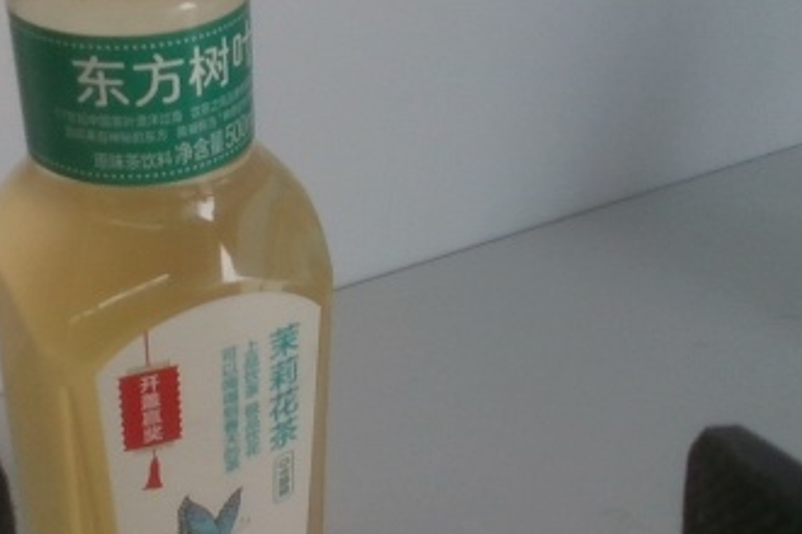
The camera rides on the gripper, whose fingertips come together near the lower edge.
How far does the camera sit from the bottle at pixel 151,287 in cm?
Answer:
18.2 centimeters
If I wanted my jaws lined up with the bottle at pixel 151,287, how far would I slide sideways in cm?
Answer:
3.2 centimeters to the left
